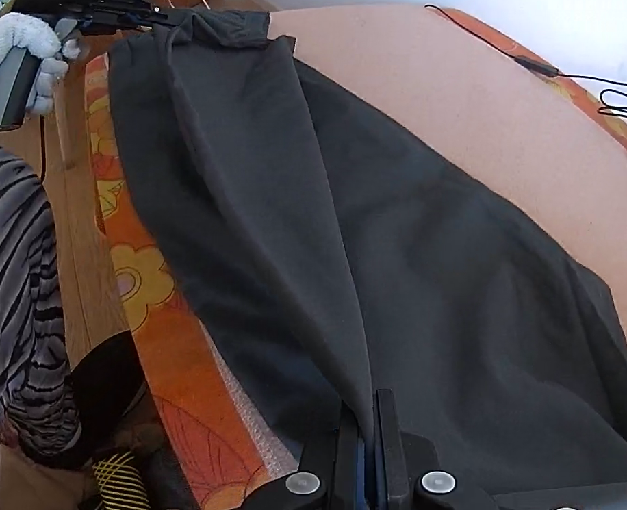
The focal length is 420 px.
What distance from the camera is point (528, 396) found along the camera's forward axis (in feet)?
0.678

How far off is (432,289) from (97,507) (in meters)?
0.477

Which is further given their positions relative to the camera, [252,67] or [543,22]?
[543,22]

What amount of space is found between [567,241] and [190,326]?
0.292 metres

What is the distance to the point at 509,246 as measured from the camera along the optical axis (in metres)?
0.274

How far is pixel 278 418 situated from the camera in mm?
201

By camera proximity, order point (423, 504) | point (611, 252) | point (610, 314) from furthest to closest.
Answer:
point (611, 252) → point (610, 314) → point (423, 504)

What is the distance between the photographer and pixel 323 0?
1072 millimetres

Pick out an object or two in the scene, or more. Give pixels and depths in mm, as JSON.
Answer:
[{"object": "pants", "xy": [389, 238], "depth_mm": 279}]

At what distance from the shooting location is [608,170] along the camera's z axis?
0.375 metres

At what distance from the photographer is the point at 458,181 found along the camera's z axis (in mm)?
314

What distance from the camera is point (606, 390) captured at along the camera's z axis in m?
0.207

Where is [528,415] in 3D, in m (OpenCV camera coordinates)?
(0.119, 0.089, 0.200)

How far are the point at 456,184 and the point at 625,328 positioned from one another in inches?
6.93

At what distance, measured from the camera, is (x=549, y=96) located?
46.0 cm

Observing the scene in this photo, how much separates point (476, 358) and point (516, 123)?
301 millimetres

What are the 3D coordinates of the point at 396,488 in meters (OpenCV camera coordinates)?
(0.015, 0.045, 0.071)

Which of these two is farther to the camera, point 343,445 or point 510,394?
point 510,394
